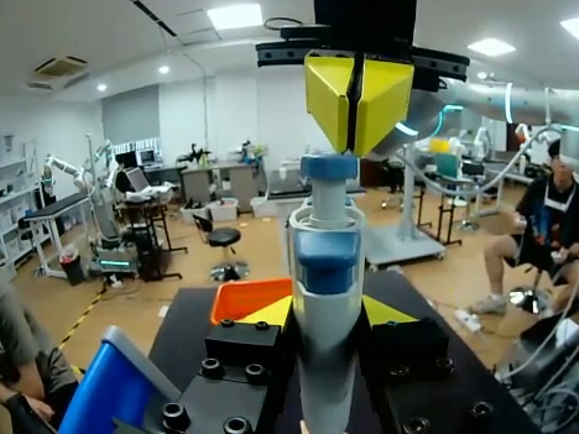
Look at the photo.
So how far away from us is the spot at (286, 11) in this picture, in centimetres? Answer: 234.2 centimetres
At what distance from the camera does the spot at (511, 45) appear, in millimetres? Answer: 2177 millimetres
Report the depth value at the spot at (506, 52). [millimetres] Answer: 2513 millimetres
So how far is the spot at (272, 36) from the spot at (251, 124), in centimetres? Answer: 198.1 centimetres
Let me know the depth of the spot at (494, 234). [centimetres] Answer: 250.6 centimetres
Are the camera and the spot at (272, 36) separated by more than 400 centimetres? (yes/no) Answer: No
